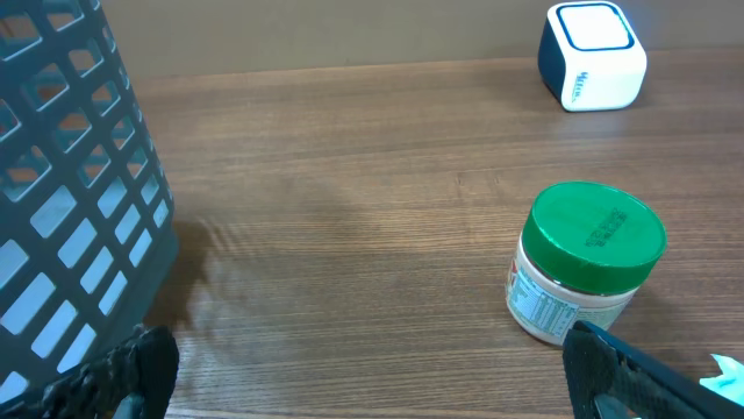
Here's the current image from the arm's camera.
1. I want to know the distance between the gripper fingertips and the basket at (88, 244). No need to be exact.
191 mm
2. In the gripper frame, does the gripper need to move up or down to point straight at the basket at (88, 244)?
down
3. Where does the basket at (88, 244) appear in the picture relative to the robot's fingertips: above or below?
above
